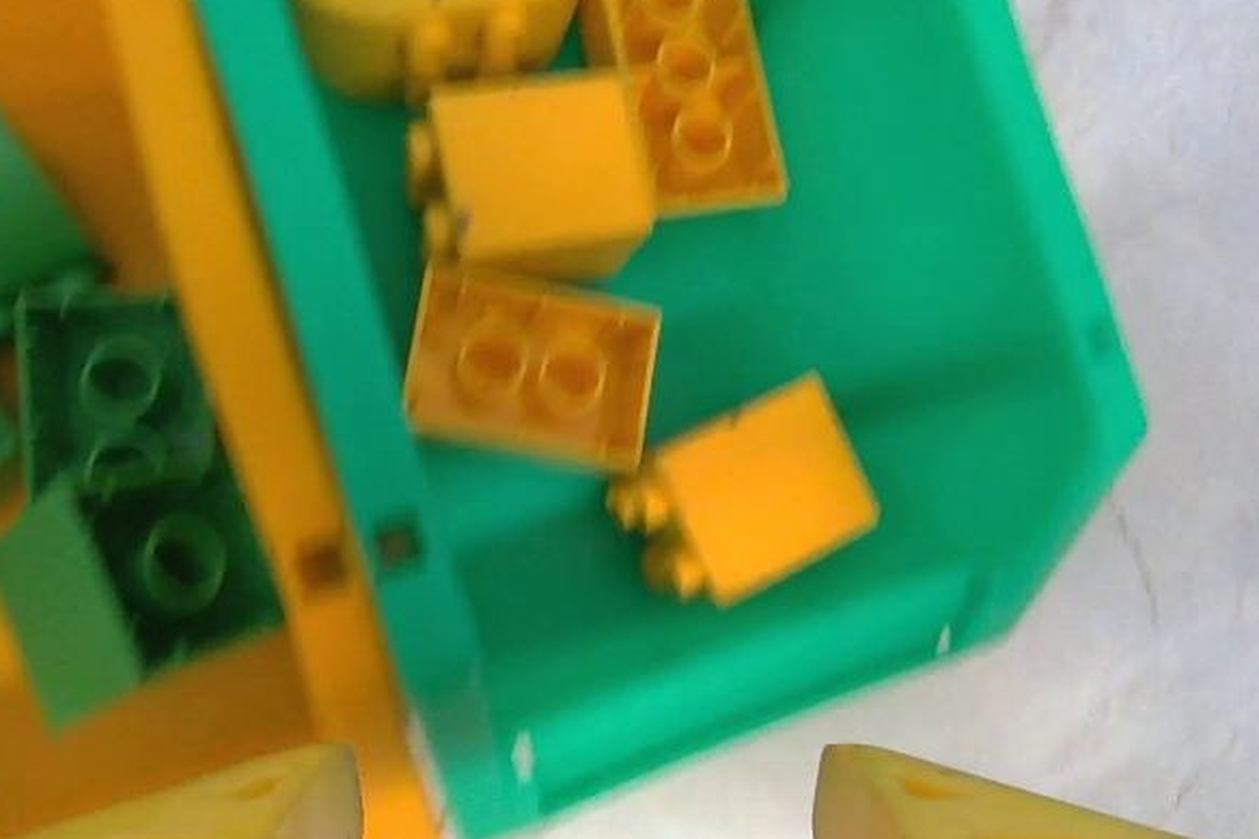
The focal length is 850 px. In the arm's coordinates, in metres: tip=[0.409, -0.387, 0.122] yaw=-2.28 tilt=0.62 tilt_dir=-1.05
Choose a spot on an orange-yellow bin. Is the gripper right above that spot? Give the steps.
Orange-yellow bin: pixel (218, 296)
Where the gripper would land: (520, 720)
Offset right in the picture: about -0.044 m
Offset up in the picture: about 0.059 m
Picture right, in the arm's axes = (cos(yaw), sin(yaw)) = (cos(-2.28), sin(-2.28)) = (-0.651, -0.759)
Picture up, in the arm's axes = (-sin(yaw), cos(yaw)) = (0.759, -0.651)
Move = offset right * picture right + offset up * picture up = -0.044 * (-0.651, -0.759) + 0.059 * (0.759, -0.651) = (0.073, -0.005) m
Target = tip + move = (0.409, -0.387) + (0.073, -0.005) = (0.482, -0.392) m
Length of the move = sqrt(0.073^2 + (-0.005)^2) = 0.073 m
Lined up (within 0.02 m)? 0.073 >= 0.02, so no
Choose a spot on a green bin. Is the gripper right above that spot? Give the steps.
Green bin: pixel (768, 663)
Where the gripper would land: (520, 720)
Offset right in the picture: about 0.045 m
Offset up in the picture: about 0.008 m
Picture right, in the arm's axes = (cos(yaw), sin(yaw)) = (cos(-2.28), sin(-2.28)) = (-0.651, -0.759)
Picture up, in the arm's axes = (-sin(yaw), cos(yaw)) = (0.759, -0.651)
Move = offset right * picture right + offset up * picture up = 0.045 * (-0.651, -0.759) + 0.008 * (0.759, -0.651) = (-0.023, -0.039) m
Target = tip + move = (0.409, -0.387) + (-0.023, -0.039) = (0.386, -0.426) m
Length of the move = sqrt((-0.023)^2 + (-0.039)^2) = 0.045 m
Lined up (within 0.02 m)? 0.045 >= 0.02, so no
